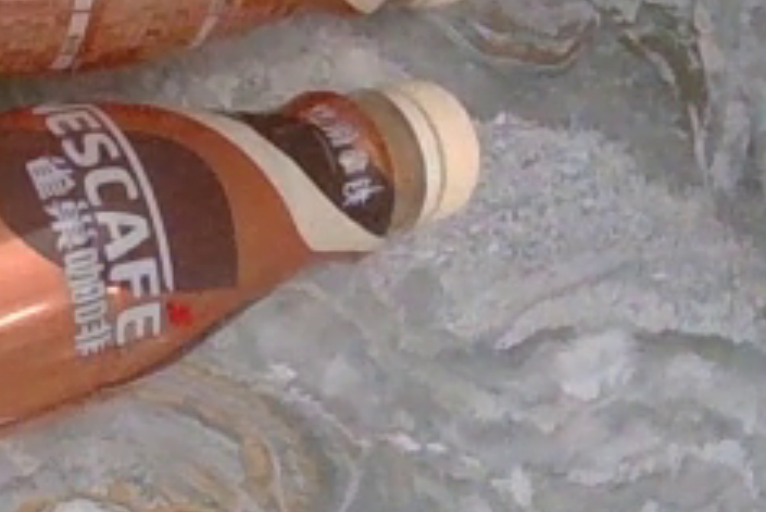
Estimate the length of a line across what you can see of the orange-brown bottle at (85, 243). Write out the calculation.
Physical size ≈ 5.2 cm
Edges: (51, 105), (121, 384)
Size in pixels = √((121 − 51)² + (384 − 105)²) = 288 px
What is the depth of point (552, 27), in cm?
33.0
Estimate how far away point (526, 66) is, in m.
0.33
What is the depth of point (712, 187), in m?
0.34
